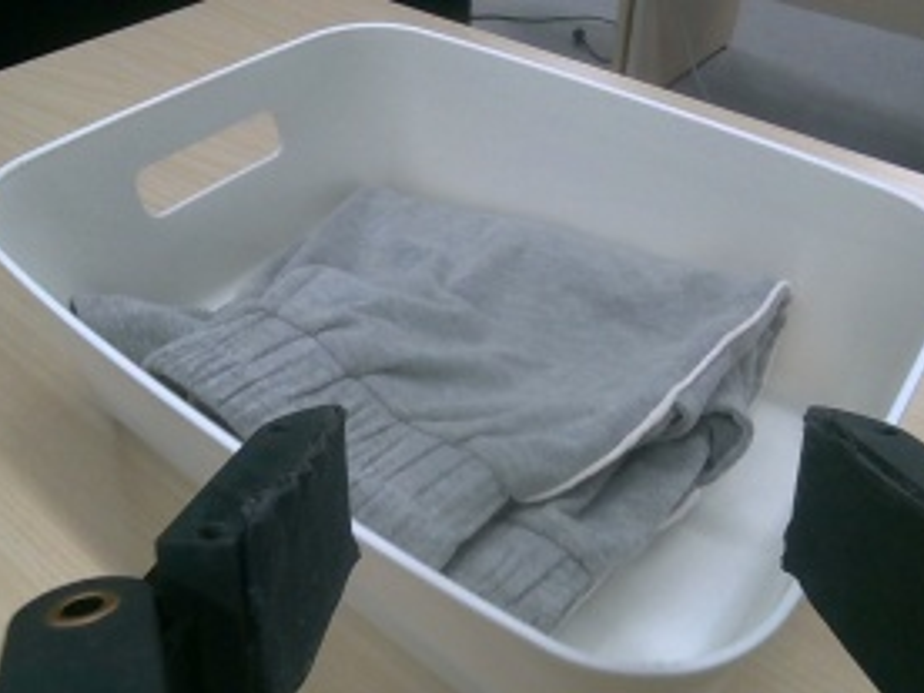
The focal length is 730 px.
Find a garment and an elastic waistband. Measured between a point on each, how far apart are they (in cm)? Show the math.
Garment: at (500, 366), depth: about 26.8 cm
Elastic waistband: at (366, 443), depth: about 22.9 cm
Offset across the image: about 4.9 cm
Depth offset = 26.8 - 22.9 = 3.9 cm
Total distance = sqrt(offset across the image^2 + depth offset^2) = sqrt(4.9^2 + 3.9^2) = 6.3 cm
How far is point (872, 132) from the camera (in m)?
1.894
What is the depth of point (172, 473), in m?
0.274
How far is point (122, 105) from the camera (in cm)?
46.8
